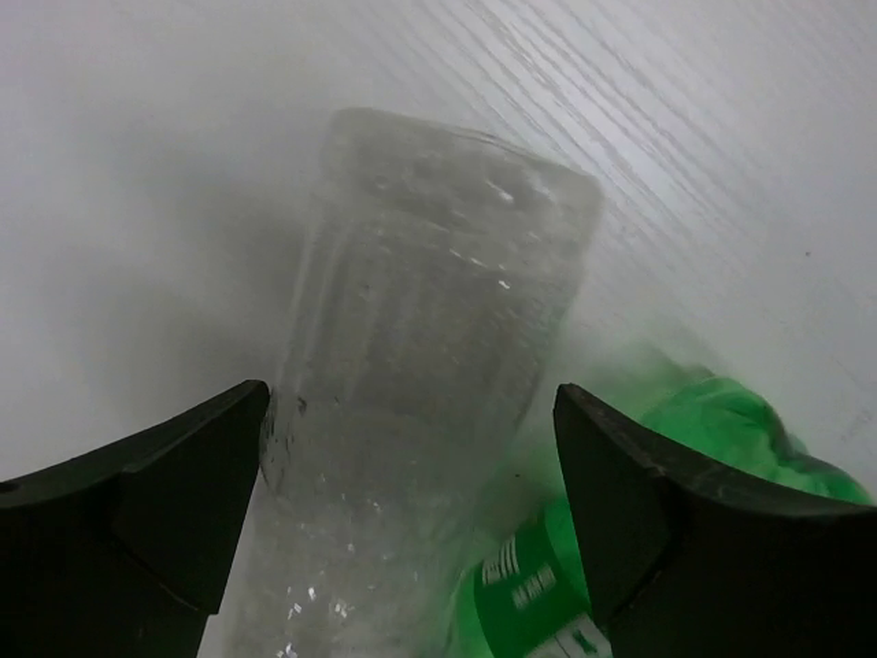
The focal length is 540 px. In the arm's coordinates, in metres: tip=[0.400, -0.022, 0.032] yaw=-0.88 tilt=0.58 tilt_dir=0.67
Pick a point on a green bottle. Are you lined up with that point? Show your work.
Green bottle: pixel (724, 422)
Going straight down, the gripper lands at: (410, 371)
Error right in the image ≈ 0.084 m
Error up in the image ≈ -0.005 m
Image right, in the arm's axes = (cos(yaw), sin(yaw)) = (cos(-0.88), sin(-0.88)) = (0.637, -0.771)
Image up, in the arm's axes = (-sin(yaw), cos(yaw)) = (0.771, 0.637)
Move = error right × image right + error up × image up = 0.084 × (0.637, -0.771) + (-0.005) × (0.771, 0.637) = (0.050, -0.068) m
Goal = tip + move = (0.400, -0.022) + (0.050, -0.068) = (0.450, -0.090) m
Length of the move = √(0.050² + (-0.068)²) = 0.084 m
Lined up (within 0.02 m)? 0.084 ≥ 0.02, so no
